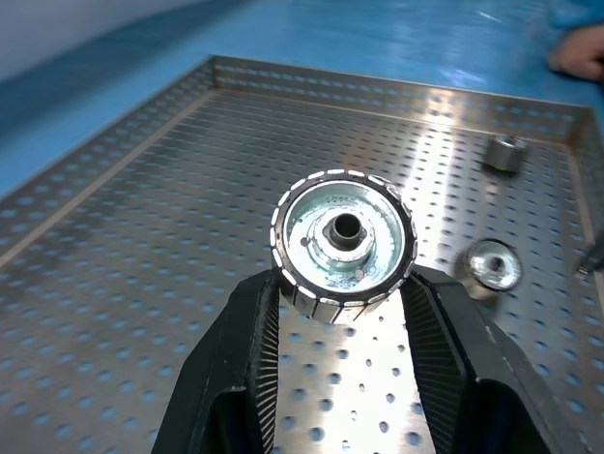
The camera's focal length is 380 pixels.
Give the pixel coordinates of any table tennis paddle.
No table tennis paddle in view, so I can't say.
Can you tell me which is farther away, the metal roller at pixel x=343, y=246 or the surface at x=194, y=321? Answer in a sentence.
Seen from the camera, of the metal roller at pixel x=343, y=246 and the surface at x=194, y=321 the further one is the surface at x=194, y=321.
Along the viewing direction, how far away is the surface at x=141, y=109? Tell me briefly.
The depth of the surface at x=141, y=109 is 38.3 centimetres.
